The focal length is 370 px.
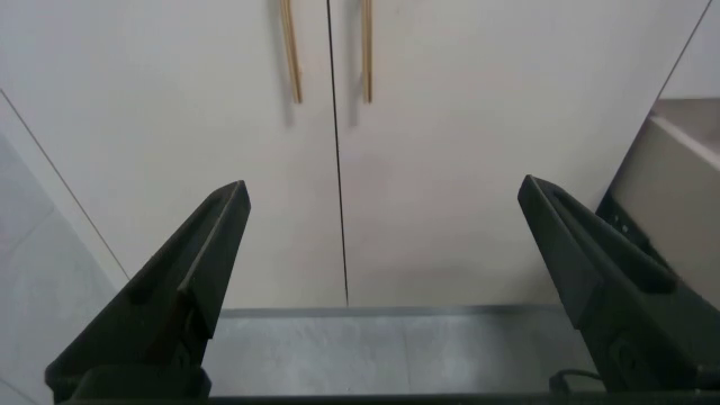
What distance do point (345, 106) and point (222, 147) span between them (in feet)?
0.569

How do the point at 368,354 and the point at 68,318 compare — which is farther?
the point at 368,354

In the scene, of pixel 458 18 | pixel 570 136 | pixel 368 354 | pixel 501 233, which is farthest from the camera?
pixel 368 354

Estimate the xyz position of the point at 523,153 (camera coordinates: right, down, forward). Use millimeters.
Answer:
(228, -72, 506)

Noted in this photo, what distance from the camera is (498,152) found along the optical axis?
1.648 feet

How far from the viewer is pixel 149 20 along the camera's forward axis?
1.207ft

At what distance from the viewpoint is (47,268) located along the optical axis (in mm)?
508

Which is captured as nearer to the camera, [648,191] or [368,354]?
[648,191]

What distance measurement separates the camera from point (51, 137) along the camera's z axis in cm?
44.7

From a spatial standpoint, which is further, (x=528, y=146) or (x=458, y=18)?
(x=528, y=146)

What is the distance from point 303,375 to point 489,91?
0.649m

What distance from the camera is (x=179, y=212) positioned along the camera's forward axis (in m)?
0.544

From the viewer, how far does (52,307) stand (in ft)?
1.687

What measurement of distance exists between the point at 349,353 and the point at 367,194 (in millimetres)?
421

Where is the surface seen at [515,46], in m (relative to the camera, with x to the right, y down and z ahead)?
(0.175, -0.179, 0.407)

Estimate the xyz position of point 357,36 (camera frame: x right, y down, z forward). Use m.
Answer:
(-0.004, -0.183, 0.393)

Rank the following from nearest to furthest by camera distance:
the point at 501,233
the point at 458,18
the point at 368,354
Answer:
the point at 458,18
the point at 501,233
the point at 368,354

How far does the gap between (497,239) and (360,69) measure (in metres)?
0.381

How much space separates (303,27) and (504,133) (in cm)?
28.7

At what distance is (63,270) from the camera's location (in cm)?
53.7

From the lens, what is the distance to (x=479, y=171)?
1.717 ft

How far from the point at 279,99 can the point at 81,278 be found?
1.485 feet

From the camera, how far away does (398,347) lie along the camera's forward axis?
79.7 cm
